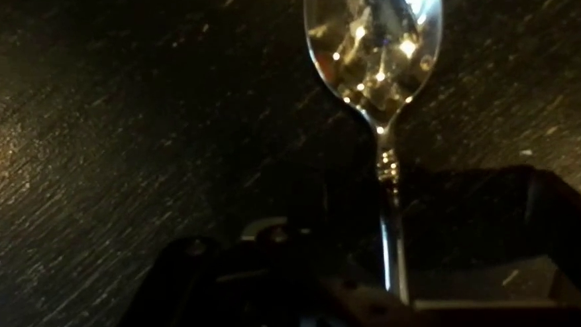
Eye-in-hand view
The direct distance between the surface at (453, 278) and the surface at (276, 134) works out to 0.078 meters.
Taking depth into account, the surface at (485, 55) and the surface at (201, 159) are 0.101 meters apart.
The camera sees the surface at (276, 134) at a depth of 0.165 meters.
